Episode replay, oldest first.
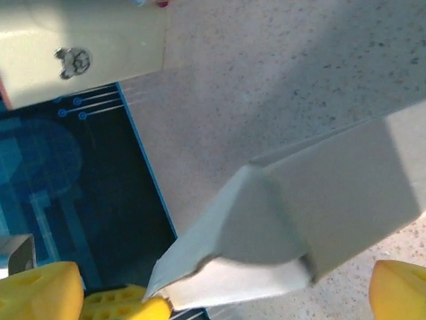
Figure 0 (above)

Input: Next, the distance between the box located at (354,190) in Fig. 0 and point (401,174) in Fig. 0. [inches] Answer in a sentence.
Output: The distance from the box located at (354,190) in Fig. 0 to point (401,174) in Fig. 0 is 0.7 in.
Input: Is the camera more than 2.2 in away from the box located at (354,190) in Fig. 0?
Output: yes
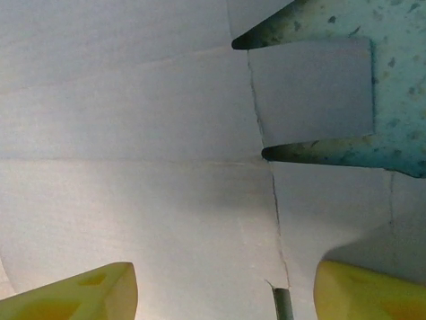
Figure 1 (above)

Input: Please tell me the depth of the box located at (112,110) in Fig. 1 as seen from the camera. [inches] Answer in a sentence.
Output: In camera coordinates, the box located at (112,110) in Fig. 1 has a depth of 5.3 in.
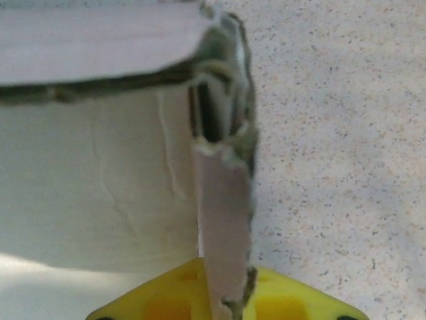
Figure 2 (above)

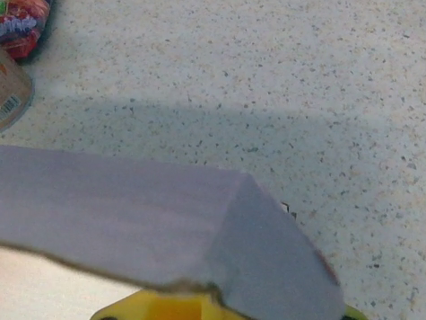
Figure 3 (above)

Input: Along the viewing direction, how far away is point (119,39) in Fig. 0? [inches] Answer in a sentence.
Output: The z-distance from the camera to point (119,39) in Fig. 0 is 16.5 in.
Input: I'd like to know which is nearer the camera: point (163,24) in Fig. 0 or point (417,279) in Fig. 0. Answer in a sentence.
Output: Between point (163,24) in Fig. 0 and point (417,279) in Fig. 0, the one that comes first in depth is point (417,279) in Fig. 0.
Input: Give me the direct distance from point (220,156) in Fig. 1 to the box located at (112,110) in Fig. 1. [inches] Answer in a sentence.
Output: Measured point to point, point (220,156) in Fig. 1 and the box located at (112,110) in Fig. 1 are 2.0 in apart.
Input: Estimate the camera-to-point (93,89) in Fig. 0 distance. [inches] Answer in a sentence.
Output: The estimated depth of point (93,89) in Fig. 0 from the camera is 32.3 in.
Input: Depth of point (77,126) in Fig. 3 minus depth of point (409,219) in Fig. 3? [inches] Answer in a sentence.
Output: Compared with point (409,219) in Fig. 3, point (77,126) in Fig. 3 is farther from the lens by 3.0 in.
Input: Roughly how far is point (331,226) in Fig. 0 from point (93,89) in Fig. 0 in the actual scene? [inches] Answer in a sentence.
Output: The direct distance between point (331,226) in Fig. 0 and point (93,89) in Fig. 0 works out to 32.3 in.
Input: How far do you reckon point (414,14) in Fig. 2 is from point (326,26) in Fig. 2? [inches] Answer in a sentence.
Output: Measured point to point, point (414,14) in Fig. 2 and point (326,26) in Fig. 2 are 4.7 in apart.
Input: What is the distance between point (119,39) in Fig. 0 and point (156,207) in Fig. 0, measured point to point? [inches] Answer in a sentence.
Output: Taking depth into account, point (119,39) in Fig. 0 and point (156,207) in Fig. 0 are 18.0 in apart.
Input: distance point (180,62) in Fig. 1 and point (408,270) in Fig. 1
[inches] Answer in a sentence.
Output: The segment joining point (180,62) in Fig. 1 and point (408,270) in Fig. 1 has a length of 3.4 in.
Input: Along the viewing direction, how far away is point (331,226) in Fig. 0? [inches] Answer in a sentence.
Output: Along the camera's viewing axis, point (331,226) in Fig. 0 is 3.3 in out.
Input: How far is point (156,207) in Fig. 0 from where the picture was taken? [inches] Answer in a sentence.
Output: Point (156,207) in Fig. 0 appears at a camera distance of 31.5 in.
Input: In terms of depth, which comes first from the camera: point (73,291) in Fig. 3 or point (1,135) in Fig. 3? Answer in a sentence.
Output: Point (73,291) in Fig. 3 and point (1,135) in Fig. 3 differ in depth, and the closer of them is point (73,291) in Fig. 3.
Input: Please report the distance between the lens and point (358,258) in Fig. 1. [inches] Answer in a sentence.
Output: Point (358,258) in Fig. 1 is at a depth of 3.7 in.
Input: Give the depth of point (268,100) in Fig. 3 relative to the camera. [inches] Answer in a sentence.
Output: Point (268,100) in Fig. 3 has a depth from the camera of 10.3 in.
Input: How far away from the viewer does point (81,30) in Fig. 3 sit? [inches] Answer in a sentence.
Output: The camera is separated from point (81,30) in Fig. 3 by 13.4 in.
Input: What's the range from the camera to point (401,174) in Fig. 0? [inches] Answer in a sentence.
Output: The distance between the lens and point (401,174) in Fig. 0 is 3.7 in.
